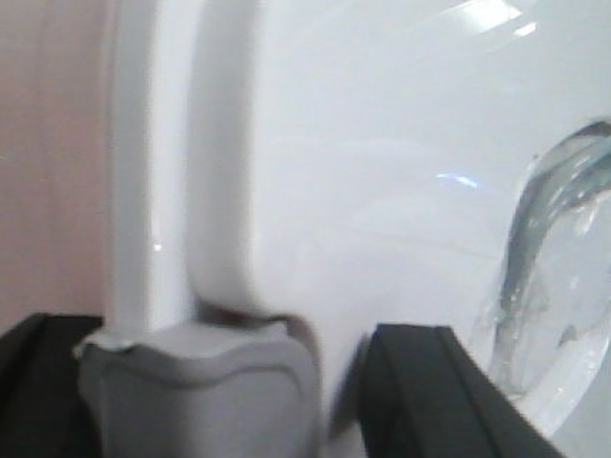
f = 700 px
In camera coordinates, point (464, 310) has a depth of 14.9cm.
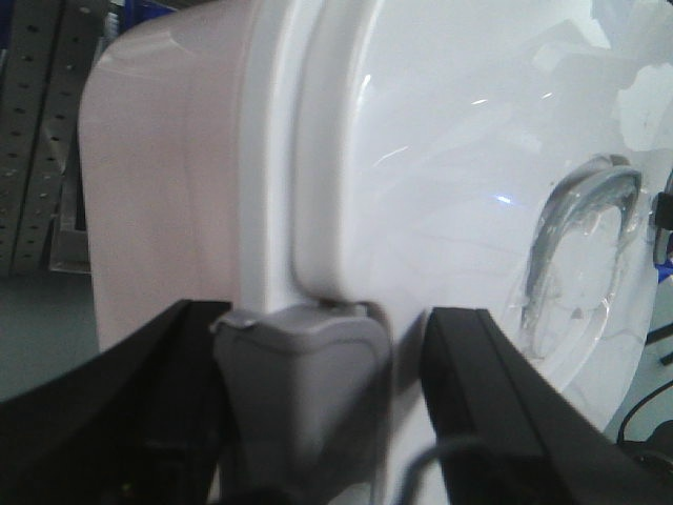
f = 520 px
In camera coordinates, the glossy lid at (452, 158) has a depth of 11.4cm.
